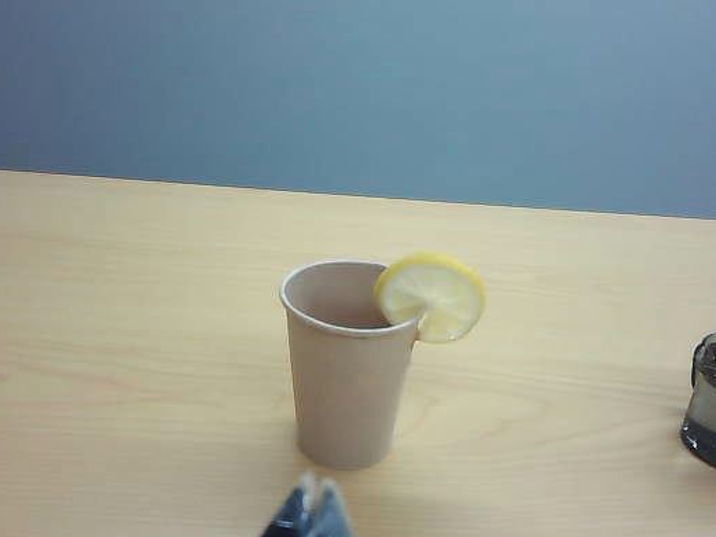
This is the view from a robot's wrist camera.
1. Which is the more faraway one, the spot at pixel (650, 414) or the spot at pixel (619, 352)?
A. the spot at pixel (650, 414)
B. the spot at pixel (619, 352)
B
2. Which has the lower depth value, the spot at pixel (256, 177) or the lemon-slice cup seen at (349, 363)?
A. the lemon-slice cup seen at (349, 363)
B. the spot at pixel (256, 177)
A
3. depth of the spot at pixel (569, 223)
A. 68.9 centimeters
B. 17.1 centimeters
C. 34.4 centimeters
A
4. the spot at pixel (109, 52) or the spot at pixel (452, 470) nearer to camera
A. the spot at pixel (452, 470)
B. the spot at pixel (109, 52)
A
